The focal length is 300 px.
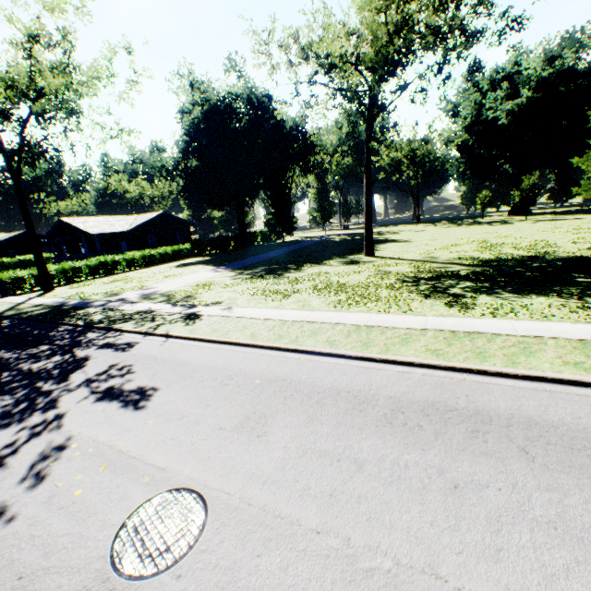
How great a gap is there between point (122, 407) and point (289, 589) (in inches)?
204

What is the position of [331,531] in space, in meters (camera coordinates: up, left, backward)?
(-2.80, -0.43, -3.51)

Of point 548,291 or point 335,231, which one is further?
point 335,231

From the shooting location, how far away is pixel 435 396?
5785 mm

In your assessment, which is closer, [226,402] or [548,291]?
[226,402]

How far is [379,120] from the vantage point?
75562 mm

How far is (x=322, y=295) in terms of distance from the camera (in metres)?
14.2

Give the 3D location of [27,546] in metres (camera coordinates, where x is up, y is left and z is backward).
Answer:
(-3.15, 3.37, -3.72)

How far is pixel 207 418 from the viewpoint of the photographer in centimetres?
584

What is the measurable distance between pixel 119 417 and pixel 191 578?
3.96 meters

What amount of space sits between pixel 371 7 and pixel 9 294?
31542mm

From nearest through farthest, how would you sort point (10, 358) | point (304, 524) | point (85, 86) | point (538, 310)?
point (304, 524), point (538, 310), point (10, 358), point (85, 86)

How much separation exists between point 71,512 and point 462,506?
205 inches

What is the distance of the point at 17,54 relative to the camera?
19344mm

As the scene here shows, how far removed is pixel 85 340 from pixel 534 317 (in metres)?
15.5

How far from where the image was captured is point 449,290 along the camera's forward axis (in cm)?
1270

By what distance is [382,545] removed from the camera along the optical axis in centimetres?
330

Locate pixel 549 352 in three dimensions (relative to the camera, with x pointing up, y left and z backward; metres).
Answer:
(-1.29, -5.80, -6.73)

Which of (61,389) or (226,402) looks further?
(61,389)

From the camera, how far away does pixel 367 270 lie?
1906cm

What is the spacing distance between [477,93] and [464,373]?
66.0 m

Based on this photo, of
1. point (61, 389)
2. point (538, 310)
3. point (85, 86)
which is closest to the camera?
point (61, 389)

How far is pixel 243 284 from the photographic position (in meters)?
18.6
